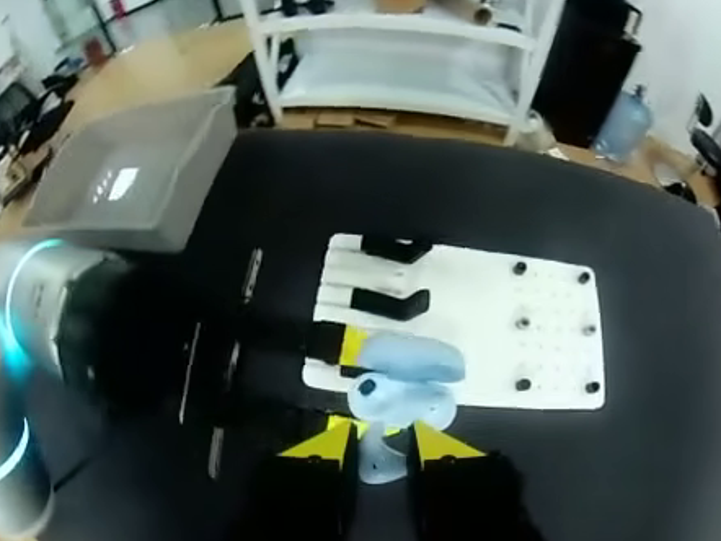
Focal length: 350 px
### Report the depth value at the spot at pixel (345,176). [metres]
0.407 m, roughly.

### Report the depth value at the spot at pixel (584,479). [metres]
0.231 m, roughly.

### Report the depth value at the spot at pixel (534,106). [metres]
1.342 m, roughly.

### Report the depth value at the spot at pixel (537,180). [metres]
0.399 m, roughly.

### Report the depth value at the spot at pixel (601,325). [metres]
0.302 m, roughly.

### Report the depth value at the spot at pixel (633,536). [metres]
0.188 m, roughly.

